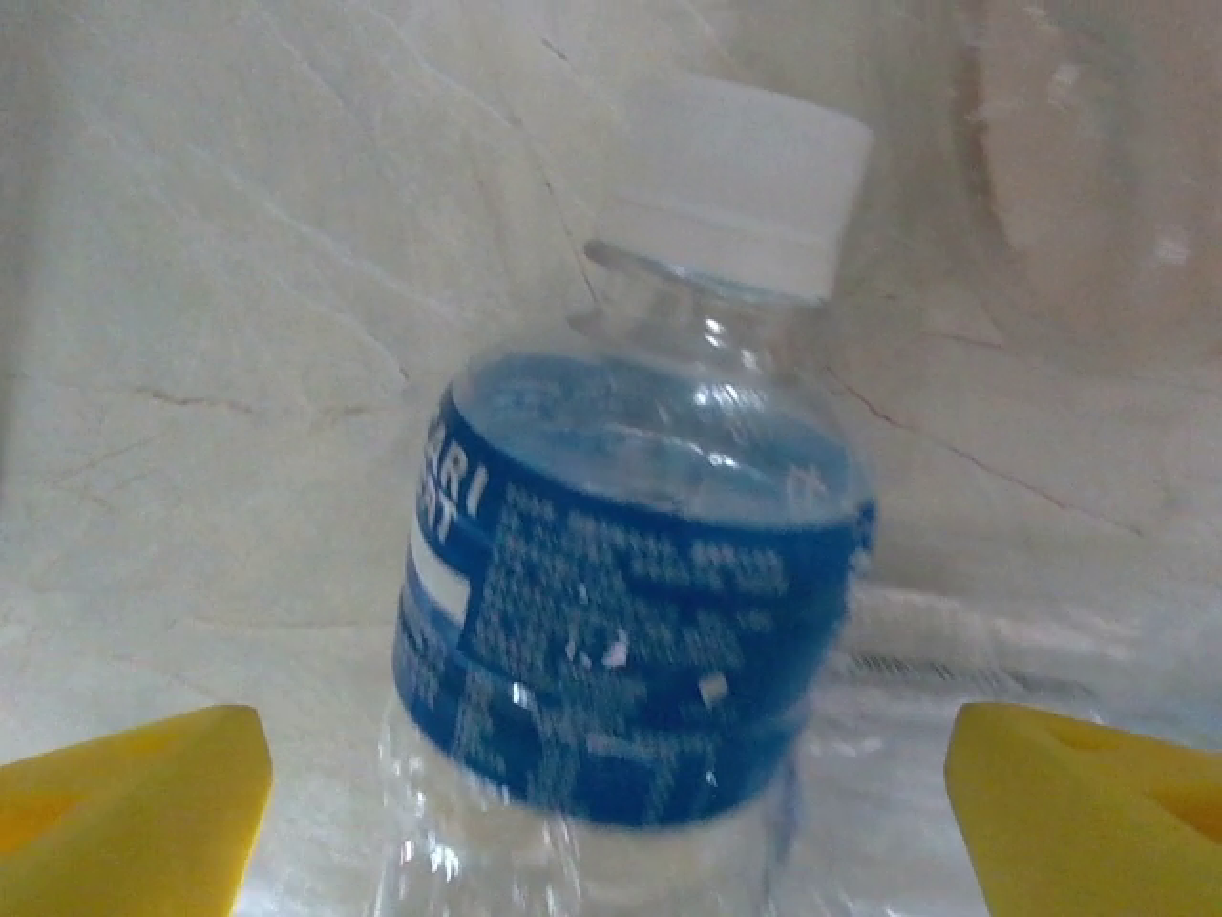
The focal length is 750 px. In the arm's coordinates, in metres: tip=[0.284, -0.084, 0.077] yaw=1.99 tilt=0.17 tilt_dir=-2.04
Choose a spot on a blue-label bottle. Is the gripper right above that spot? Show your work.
Blue-label bottle: at (632, 633)
Where the gripper would land: (606, 744)
Gap right in the picture ~ 0.004 m
Gap up in the picture ~ 0.018 m
Picture right, in the arm's axes = (cos(yaw), sin(yaw)) = (cos(1.99), sin(1.99)) = (-0.407, 0.913)
Picture up, in the arm's axes = (-sin(yaw), cos(yaw)) = (-0.913, -0.407)
Move = gap right * picture right + gap up * picture up = 0.004 * (-0.407, 0.913) + 0.018 * (-0.913, -0.407) = (-0.018, -0.004) m
Goal = tip + move = (0.284, -0.084) + (-0.018, -0.004) = (0.266, -0.088) m
Distance to move = sqrt((-0.018)**2 + (-0.004)**2) = 0.018 m
Lined up (within 0.02 m)? 0.018 < 0.02, so yes
